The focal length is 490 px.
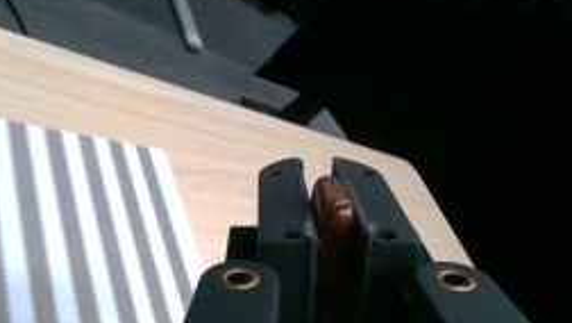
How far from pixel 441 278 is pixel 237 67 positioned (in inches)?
82.36

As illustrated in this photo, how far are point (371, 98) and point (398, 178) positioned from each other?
117.2 centimetres

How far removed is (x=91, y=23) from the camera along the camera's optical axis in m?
1.58

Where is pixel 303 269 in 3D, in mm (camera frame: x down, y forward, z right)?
(17, 79, 3)

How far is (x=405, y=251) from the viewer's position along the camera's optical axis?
0.251 ft

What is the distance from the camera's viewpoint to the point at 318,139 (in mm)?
593

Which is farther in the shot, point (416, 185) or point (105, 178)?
point (416, 185)

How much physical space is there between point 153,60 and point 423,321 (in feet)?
5.70

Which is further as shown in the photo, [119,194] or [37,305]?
[119,194]

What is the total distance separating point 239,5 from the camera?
8.406 feet

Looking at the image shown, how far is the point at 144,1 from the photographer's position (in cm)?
190.2

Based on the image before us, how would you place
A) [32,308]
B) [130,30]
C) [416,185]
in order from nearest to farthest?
[32,308]
[416,185]
[130,30]

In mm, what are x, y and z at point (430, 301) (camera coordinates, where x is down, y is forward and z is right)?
(19, 66, 19)

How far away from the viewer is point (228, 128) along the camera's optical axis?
46.8 cm

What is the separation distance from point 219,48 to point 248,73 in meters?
0.17

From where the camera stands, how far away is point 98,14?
1.65 m

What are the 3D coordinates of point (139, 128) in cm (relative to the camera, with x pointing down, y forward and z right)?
(-2.5, 37.9, -11.3)

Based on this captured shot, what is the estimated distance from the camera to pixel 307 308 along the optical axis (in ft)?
0.27

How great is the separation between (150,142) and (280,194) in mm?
304

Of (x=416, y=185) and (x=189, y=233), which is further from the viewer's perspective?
(x=416, y=185)

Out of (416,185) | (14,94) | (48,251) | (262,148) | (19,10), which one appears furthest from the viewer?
(19,10)

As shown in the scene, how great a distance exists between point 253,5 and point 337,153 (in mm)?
2267

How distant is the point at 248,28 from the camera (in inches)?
96.74
